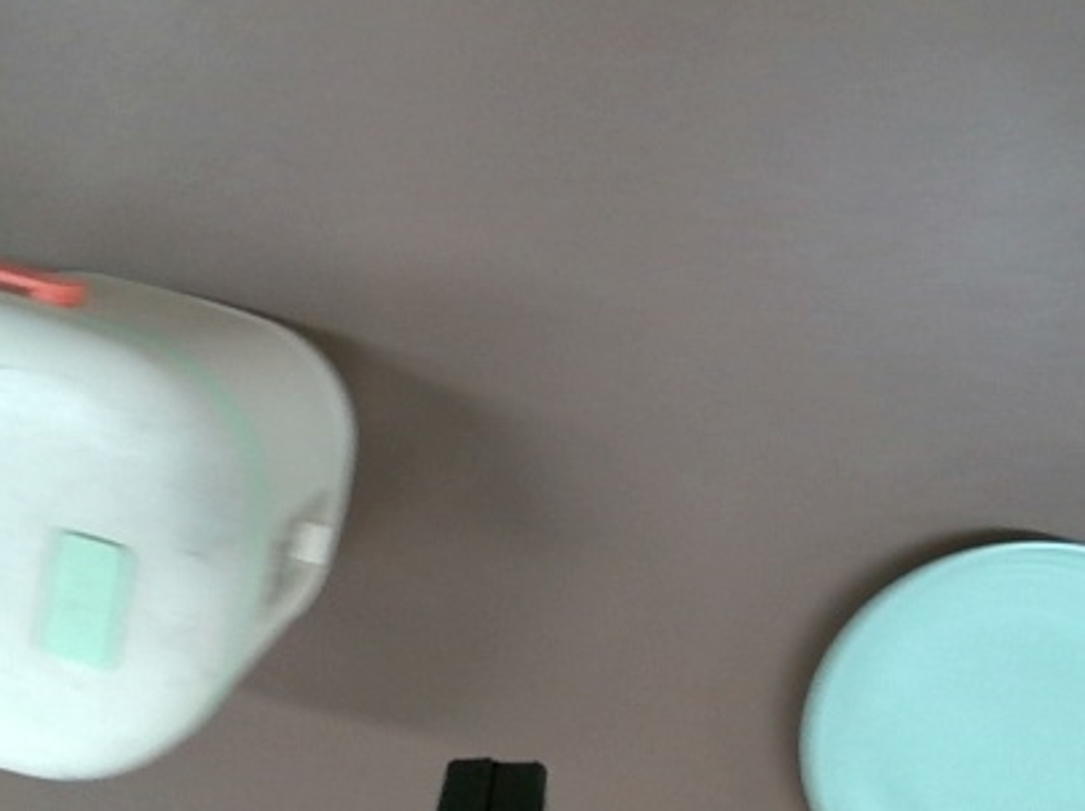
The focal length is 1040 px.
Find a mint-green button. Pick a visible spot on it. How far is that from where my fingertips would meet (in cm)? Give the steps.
Where the fingertips would meet: pixel (501, 792), depth ≈ 15.5 cm
Mint-green button: pixel (87, 568), depth ≈ 33.2 cm
Forward = object depth - fingertip depth = 33.2 - 15.5 = 17.7 cm
Right of the fingertips ≈ -14.5 cm
Down from the fingertips ≈ -1.1 cm
Distance = √(forward² + right² + down²) = √(17.7² + (-14.5)² + (-1.1)²) = 22.9 cm
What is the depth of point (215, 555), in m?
0.339
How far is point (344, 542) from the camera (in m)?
0.516
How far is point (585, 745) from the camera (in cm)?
52.1
